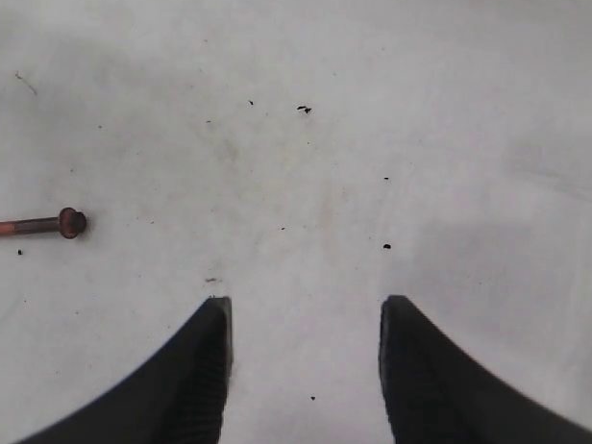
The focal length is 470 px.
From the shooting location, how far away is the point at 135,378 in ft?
0.267

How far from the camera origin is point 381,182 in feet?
0.993

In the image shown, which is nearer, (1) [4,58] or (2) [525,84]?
(2) [525,84]

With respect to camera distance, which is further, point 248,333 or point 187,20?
point 187,20

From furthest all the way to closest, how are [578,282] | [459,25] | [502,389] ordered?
[459,25] > [578,282] > [502,389]

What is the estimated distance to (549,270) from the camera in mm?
281

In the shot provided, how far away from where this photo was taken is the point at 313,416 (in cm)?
27.8

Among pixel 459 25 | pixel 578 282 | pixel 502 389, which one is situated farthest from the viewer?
pixel 459 25

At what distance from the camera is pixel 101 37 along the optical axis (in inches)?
13.66

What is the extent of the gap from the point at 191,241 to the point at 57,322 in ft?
0.320

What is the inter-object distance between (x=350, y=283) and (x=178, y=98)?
0.575 ft

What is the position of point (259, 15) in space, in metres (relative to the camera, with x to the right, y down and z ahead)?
(-0.026, -0.150, 0.338)

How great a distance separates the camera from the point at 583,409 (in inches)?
10.38

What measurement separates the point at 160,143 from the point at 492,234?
0.226m

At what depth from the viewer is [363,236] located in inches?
11.68

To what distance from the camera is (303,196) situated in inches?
12.05

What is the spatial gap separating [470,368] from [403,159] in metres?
0.233

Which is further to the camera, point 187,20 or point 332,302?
point 187,20

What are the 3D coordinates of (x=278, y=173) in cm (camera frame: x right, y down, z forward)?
(-1.2, -3.2, 31.1)

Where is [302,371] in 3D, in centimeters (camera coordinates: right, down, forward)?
(0.4, 8.9, 28.4)

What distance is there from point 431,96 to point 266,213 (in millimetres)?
135

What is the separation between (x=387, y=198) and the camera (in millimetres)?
300

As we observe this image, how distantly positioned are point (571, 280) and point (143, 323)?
260 mm
